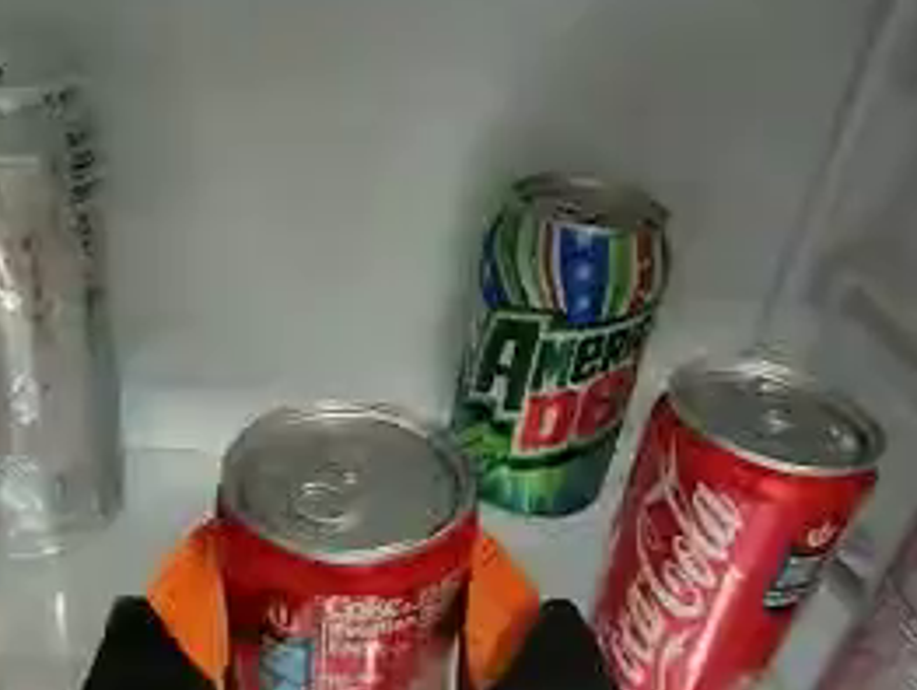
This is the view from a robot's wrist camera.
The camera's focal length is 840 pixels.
Width-wise, the green can located at [554, 359] comes in at 0.058 m.
The overall length of the green can located at [554, 359] works out to 0.122 m.
The distance separating the held red can located at [344, 663] and the green can located at [554, 359] is roughly 0.162 m.
The z-distance from the camera to the green can located at [554, 359] is 0.282 m.
Of the silver can located at [5, 309] and the held red can located at [344, 663], the one nearer the lens is the held red can.
